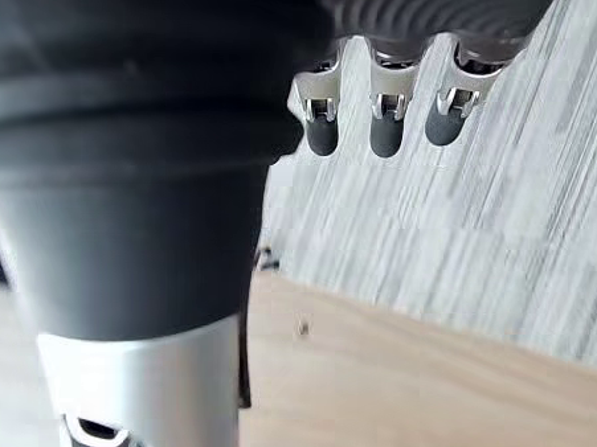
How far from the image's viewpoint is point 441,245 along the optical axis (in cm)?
105.8

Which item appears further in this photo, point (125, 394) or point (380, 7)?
point (380, 7)

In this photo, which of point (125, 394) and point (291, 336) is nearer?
point (125, 394)

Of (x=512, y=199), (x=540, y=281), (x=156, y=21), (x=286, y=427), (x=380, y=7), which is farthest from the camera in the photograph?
(x=512, y=199)

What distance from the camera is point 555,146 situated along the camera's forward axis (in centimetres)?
82.0

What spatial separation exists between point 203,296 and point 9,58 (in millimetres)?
39

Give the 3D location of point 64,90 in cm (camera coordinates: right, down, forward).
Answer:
(-2.9, -1.7, 5.2)

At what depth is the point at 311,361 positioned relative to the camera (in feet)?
0.972

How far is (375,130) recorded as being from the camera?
7.56 inches

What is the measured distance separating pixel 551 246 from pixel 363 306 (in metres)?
0.646

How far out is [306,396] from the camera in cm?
29.0

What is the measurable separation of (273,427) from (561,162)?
814 mm

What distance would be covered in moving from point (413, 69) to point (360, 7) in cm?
7.0

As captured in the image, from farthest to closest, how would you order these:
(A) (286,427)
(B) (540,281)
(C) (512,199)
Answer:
(C) (512,199) > (B) (540,281) > (A) (286,427)

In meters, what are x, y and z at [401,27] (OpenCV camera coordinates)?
(0.023, -0.043, 0.089)

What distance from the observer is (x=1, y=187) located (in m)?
0.056

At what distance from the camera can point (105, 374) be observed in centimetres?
6.1

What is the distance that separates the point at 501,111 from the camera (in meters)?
0.989

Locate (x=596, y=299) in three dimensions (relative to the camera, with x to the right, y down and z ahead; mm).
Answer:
(527, 135, 661)

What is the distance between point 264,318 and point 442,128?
0.189 metres

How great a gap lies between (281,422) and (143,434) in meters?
0.248

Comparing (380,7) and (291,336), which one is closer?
(380,7)

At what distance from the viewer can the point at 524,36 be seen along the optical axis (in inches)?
3.74
